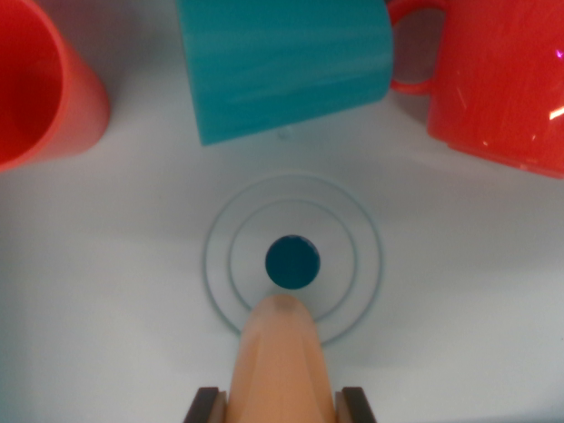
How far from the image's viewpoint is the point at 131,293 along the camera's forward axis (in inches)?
7.03

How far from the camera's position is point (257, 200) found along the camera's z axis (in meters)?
0.180

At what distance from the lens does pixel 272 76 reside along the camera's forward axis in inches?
5.66

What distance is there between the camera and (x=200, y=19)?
0.139 metres

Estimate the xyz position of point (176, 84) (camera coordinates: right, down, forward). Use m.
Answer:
(-0.033, -0.039, 0.174)

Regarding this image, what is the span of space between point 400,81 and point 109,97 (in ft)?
0.298

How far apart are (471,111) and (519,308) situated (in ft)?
0.253

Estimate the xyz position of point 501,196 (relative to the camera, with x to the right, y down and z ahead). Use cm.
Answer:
(7.2, -0.5, 18.3)

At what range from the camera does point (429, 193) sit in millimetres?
182

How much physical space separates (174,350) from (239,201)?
0.175 ft

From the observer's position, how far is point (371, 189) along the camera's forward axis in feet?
0.595

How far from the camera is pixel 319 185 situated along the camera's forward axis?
0.181 metres

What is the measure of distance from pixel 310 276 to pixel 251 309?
0.073ft

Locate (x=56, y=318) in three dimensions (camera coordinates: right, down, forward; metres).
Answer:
(-0.071, 0.034, 0.177)

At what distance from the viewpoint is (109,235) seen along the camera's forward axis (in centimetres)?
17.7

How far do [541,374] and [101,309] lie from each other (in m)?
0.147

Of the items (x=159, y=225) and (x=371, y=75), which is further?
(x=159, y=225)

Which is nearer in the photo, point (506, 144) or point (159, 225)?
point (506, 144)

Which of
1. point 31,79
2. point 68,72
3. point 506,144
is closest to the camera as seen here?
point 68,72

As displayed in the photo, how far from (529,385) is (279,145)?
0.117 metres

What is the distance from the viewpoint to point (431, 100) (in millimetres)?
157

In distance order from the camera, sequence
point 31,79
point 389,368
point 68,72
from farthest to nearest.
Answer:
point 389,368 > point 31,79 > point 68,72
